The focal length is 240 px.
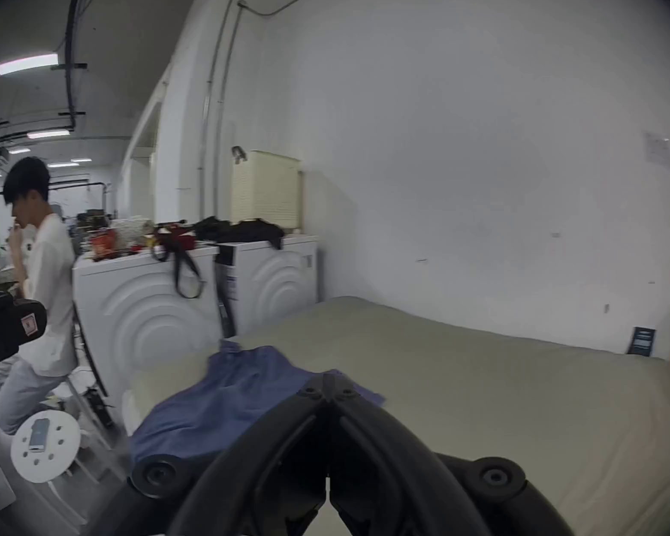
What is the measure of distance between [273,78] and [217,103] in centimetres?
52.8

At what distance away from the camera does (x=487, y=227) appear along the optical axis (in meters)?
0.964

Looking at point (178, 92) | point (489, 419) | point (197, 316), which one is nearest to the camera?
point (489, 419)

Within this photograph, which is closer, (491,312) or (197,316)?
(197,316)

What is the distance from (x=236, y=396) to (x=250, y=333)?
39.4cm

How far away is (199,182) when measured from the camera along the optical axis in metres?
1.583

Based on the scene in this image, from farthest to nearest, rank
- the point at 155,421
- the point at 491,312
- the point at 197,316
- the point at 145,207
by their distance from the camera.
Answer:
1. the point at 145,207
2. the point at 491,312
3. the point at 197,316
4. the point at 155,421

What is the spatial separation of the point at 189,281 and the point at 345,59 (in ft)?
5.345

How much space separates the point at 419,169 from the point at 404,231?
332mm

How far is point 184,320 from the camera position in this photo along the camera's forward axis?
0.815 m

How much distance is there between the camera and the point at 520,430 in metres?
0.380

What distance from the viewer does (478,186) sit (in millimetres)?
960

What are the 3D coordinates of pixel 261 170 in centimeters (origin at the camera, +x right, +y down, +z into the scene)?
(-41.2, -54.4, 125.4)

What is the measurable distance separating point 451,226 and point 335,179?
0.741m

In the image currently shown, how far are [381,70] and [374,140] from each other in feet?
1.554

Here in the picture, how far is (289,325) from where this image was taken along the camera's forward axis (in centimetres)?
98.7

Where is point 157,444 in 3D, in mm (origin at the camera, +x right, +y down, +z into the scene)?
(-382, 379, 336)

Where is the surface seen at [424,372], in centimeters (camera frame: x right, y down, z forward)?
(27.4, 32.1, 67.2)

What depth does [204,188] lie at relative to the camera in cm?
162.1

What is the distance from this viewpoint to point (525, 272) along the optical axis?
34.48 inches

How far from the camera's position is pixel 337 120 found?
135.3 cm

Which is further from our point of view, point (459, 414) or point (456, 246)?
point (456, 246)

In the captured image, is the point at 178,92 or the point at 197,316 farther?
the point at 178,92
